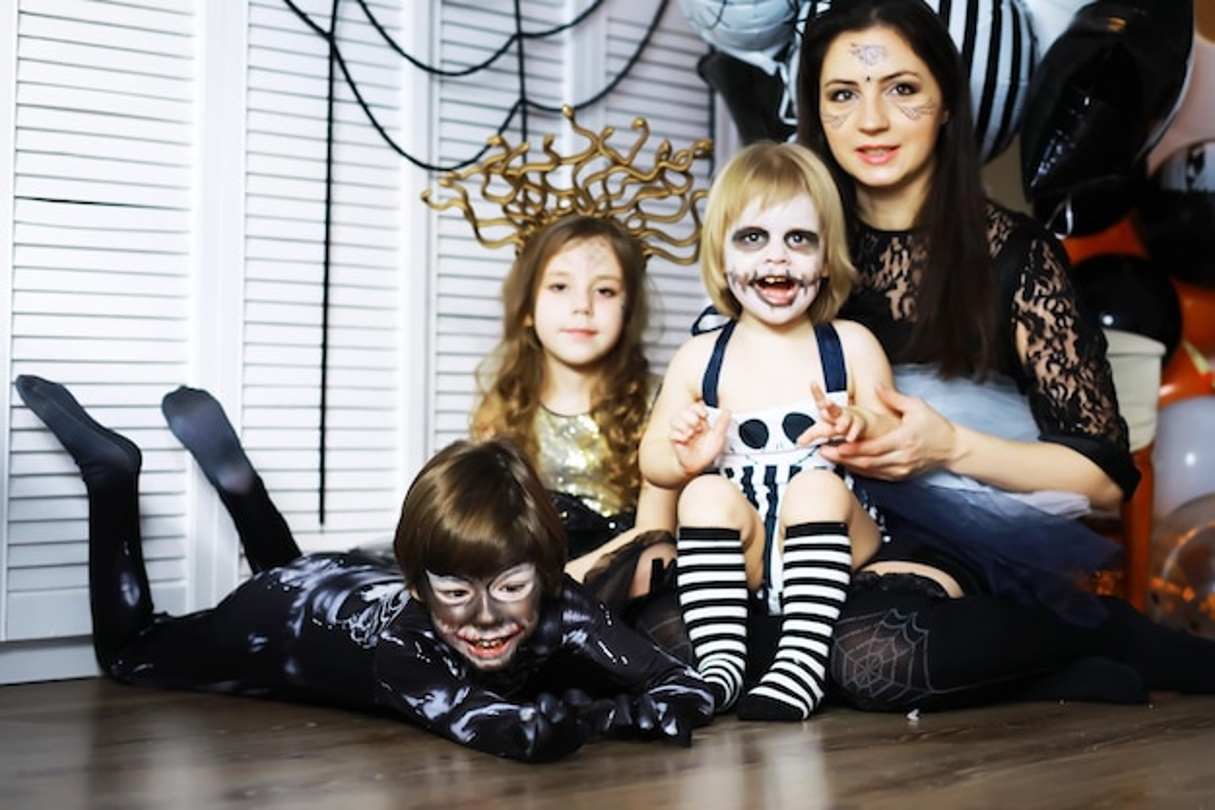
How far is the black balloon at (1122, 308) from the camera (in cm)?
290.4
